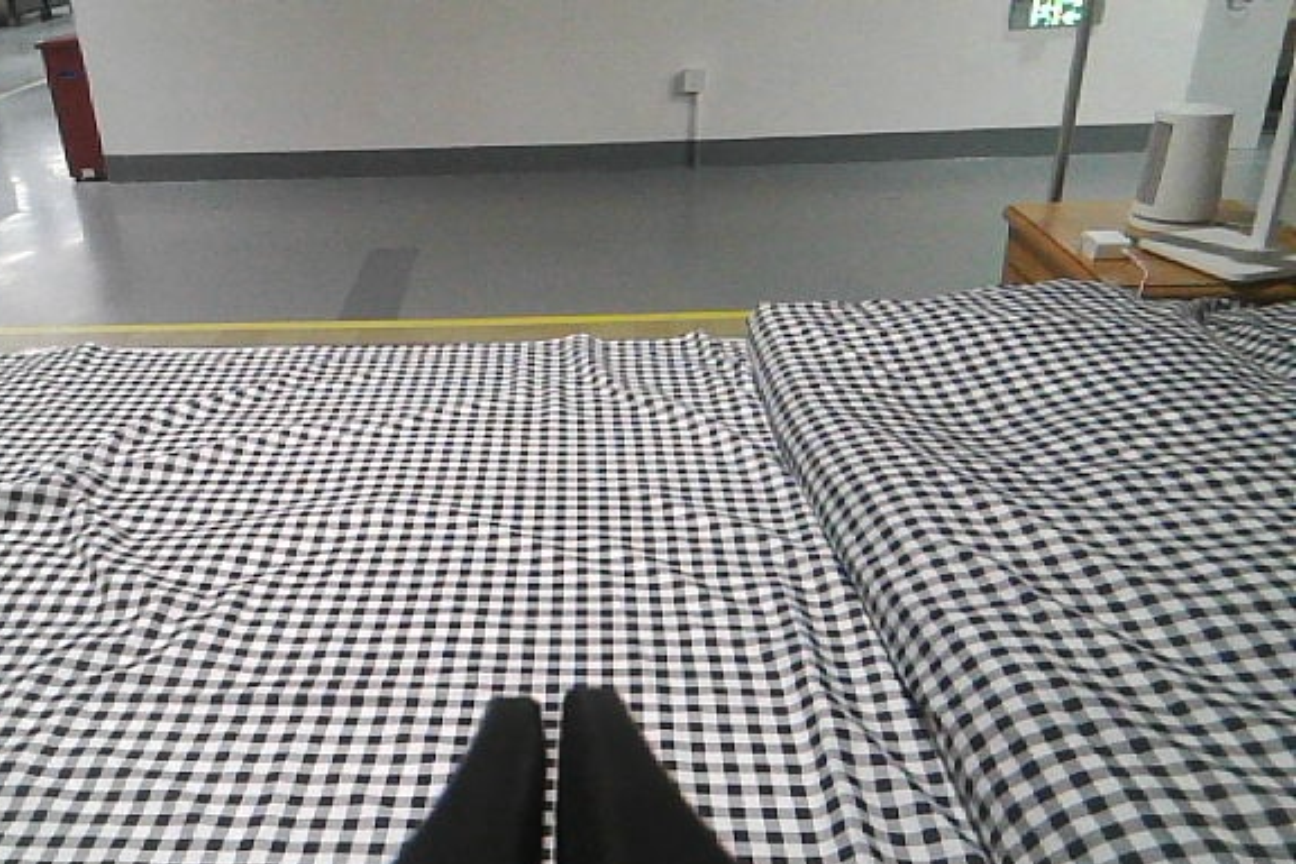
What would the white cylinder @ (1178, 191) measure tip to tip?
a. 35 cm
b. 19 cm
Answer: b. 19 cm
